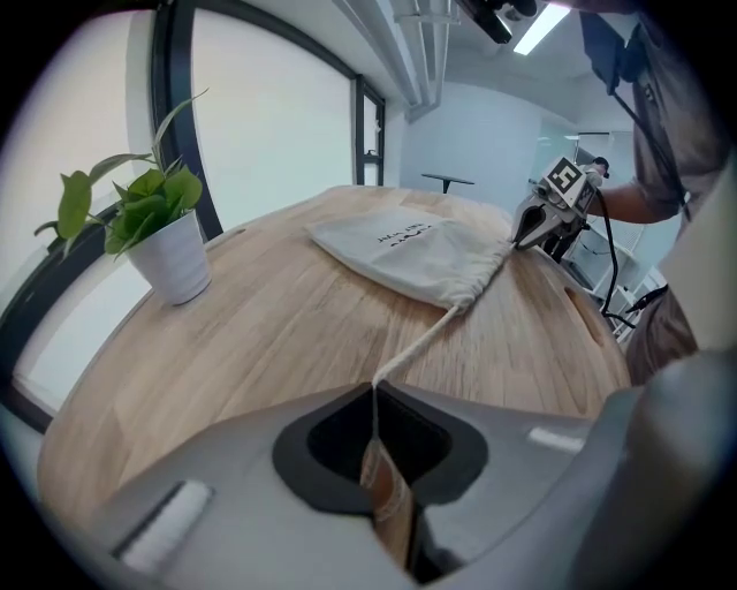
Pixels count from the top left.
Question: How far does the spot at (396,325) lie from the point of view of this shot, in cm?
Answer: 15.0

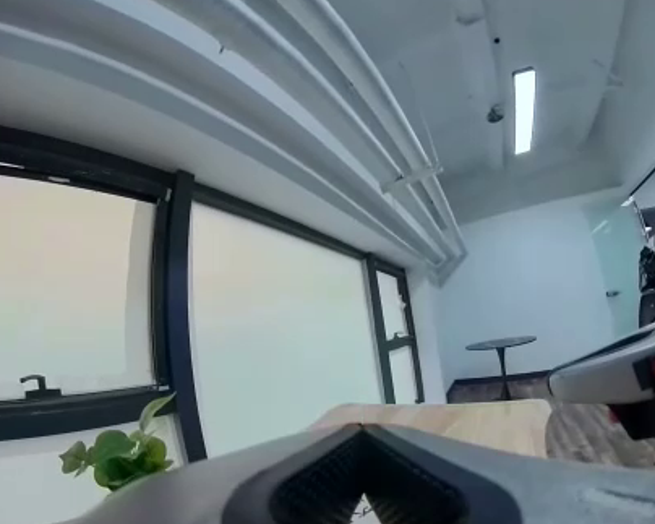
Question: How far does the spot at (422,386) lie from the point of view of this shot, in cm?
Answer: 242.5

